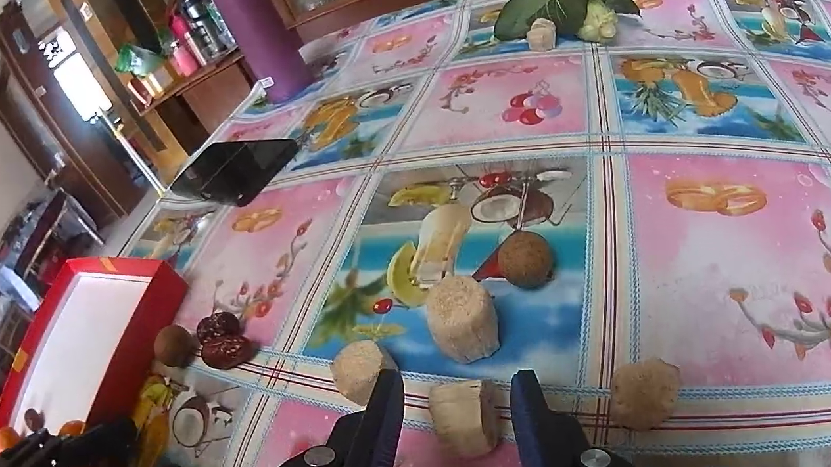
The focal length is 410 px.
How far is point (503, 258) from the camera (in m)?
0.157
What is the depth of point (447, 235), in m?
0.197
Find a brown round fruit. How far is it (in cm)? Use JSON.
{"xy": [219, 323], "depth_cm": 19.1}
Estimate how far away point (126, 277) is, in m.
0.273
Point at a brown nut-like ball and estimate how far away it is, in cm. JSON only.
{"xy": [526, 261], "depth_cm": 15.0}
